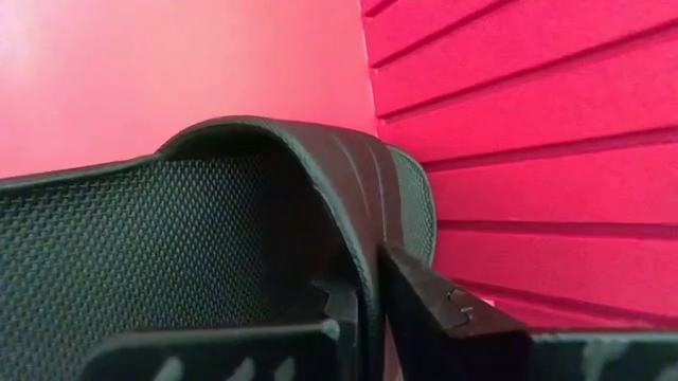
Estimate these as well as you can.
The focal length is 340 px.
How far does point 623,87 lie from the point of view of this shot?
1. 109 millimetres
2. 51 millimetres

1.

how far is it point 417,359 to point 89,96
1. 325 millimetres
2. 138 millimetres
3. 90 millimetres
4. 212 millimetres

2.

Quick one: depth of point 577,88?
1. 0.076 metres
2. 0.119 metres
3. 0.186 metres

2.

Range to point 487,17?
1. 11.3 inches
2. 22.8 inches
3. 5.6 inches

3.

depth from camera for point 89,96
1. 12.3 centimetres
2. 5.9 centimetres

1.

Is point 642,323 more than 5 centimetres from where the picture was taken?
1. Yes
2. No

1.

